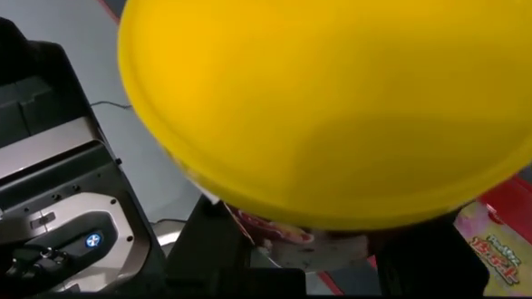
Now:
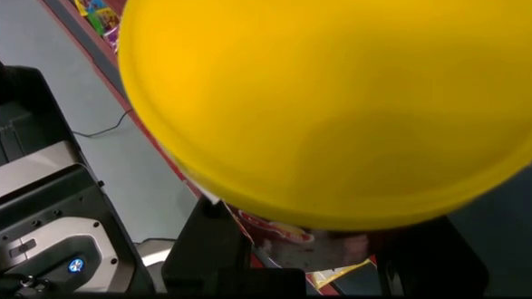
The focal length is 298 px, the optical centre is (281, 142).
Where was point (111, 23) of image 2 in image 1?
out of view
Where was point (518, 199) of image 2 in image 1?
out of view
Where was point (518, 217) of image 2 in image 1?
out of view
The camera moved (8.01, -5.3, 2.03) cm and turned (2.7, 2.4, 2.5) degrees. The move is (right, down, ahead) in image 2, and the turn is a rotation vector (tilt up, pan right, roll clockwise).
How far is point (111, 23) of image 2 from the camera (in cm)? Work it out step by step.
In image 1: out of view, so can't triangulate
Depth: about 96.7 cm
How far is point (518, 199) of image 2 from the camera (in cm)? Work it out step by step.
In image 1: out of view, so can't triangulate
Depth: about 24.3 cm
